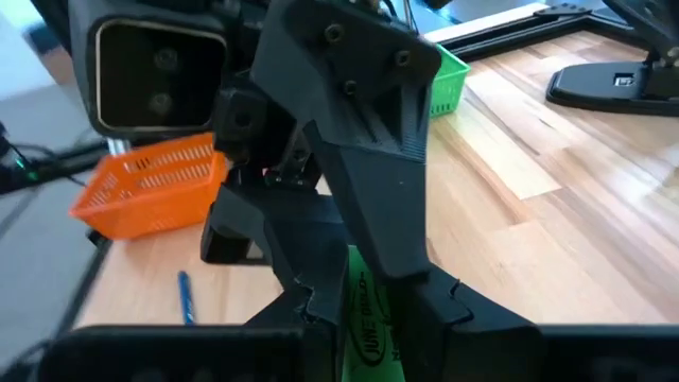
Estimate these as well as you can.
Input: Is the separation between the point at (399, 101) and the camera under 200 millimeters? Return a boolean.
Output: True
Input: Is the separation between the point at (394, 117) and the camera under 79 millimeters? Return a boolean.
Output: False
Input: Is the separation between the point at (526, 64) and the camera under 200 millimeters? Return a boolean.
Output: False
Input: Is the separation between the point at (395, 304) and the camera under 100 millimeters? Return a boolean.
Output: True
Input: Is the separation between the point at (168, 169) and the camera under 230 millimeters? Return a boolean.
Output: False
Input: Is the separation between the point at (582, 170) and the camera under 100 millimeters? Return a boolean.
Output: False
